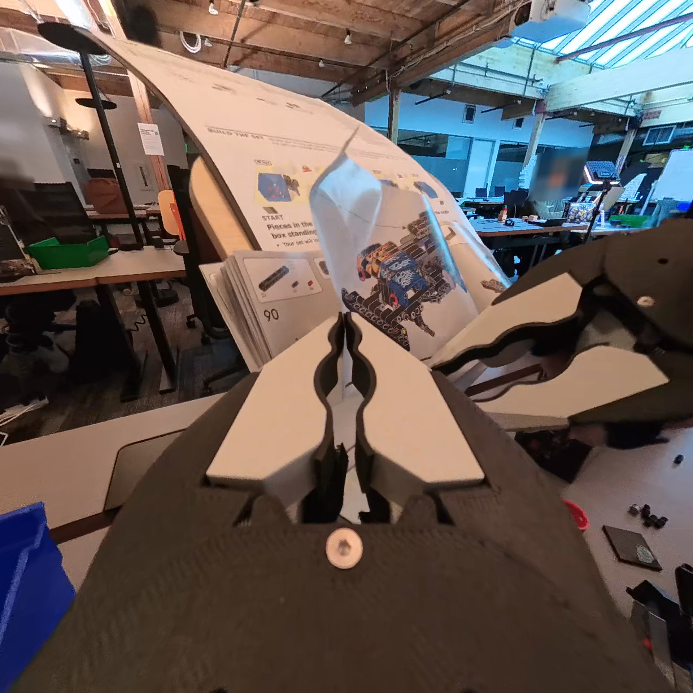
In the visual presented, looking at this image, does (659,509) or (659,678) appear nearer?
(659,678)

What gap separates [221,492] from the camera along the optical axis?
0.062 metres

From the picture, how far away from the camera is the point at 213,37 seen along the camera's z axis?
470.9 centimetres

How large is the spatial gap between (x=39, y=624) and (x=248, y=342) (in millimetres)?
219

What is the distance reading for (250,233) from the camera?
179 millimetres

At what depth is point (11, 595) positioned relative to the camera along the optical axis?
0.157 metres

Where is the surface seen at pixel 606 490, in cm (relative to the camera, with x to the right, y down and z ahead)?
(29.8, 16.5, 33.3)

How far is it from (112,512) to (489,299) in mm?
423

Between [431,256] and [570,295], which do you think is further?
[431,256]

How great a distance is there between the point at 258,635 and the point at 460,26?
6753 millimetres

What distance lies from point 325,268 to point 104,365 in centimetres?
213.3

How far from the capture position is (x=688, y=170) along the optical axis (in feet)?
12.951

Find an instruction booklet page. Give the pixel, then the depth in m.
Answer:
(375,239), 0.177 m

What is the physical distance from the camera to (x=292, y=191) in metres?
0.214

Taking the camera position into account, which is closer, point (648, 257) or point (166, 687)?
point (166, 687)

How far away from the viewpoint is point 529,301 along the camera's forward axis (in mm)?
161

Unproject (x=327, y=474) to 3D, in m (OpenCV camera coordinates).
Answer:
(-0.005, 0.034, 0.076)

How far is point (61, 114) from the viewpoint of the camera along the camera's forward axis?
4.706 meters
